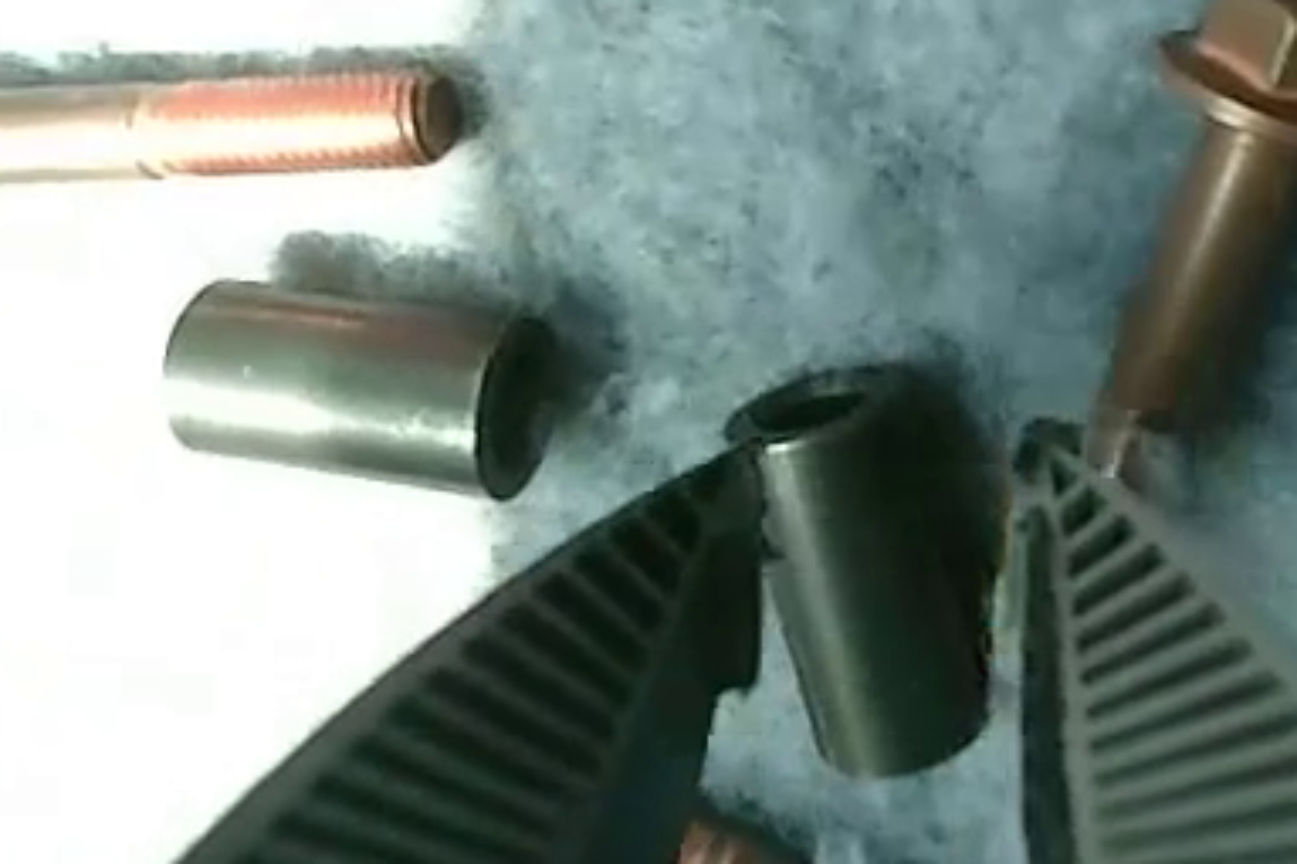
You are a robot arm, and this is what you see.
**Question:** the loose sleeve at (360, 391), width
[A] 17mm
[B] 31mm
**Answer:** A

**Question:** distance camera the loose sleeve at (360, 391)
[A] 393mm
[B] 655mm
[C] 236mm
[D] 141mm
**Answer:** D

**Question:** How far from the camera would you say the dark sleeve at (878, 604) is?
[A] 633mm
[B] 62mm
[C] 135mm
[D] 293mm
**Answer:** C

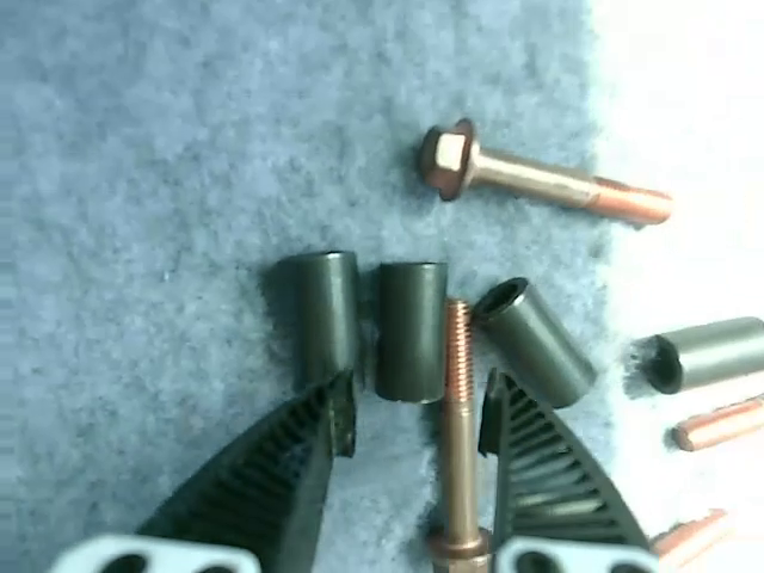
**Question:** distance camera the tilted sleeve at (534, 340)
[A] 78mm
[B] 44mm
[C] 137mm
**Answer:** C

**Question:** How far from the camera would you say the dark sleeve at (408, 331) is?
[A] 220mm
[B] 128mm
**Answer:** B

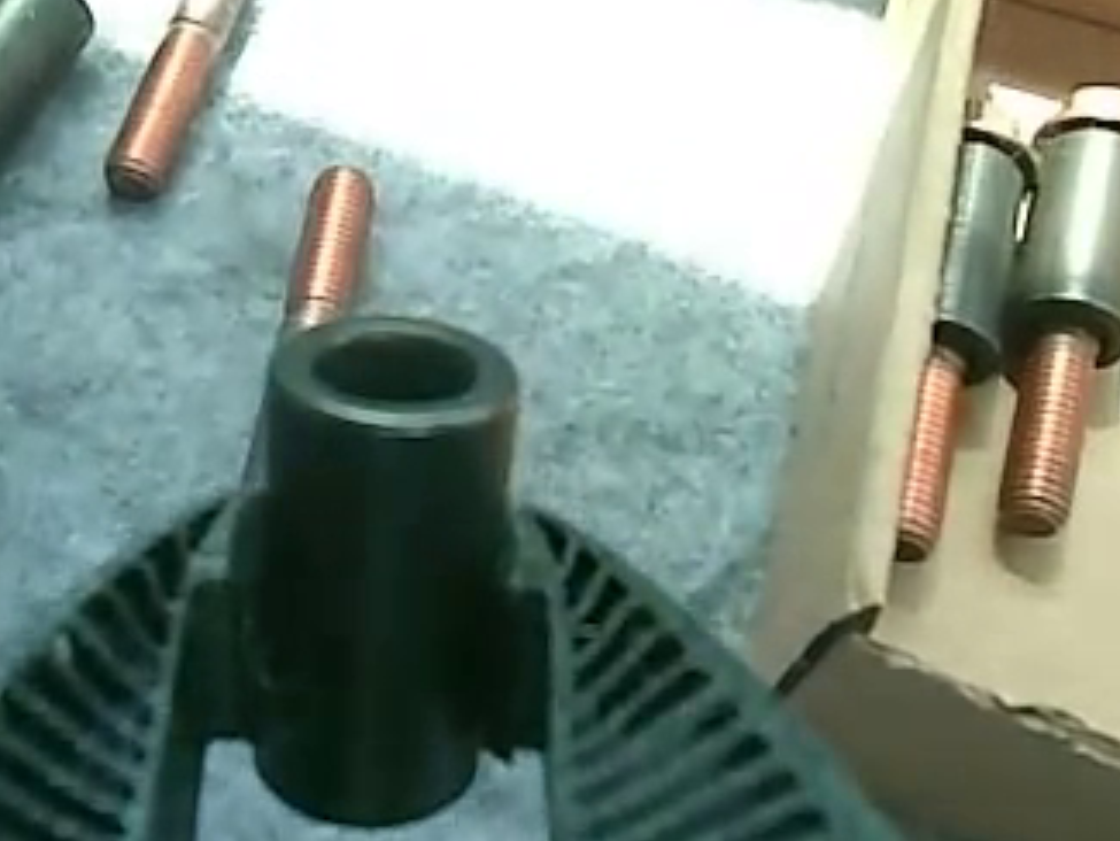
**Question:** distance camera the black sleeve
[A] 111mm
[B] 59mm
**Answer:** A

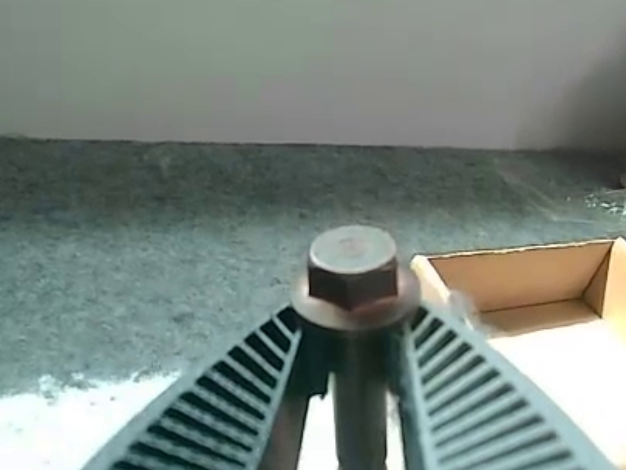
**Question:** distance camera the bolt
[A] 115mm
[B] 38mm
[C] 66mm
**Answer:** A

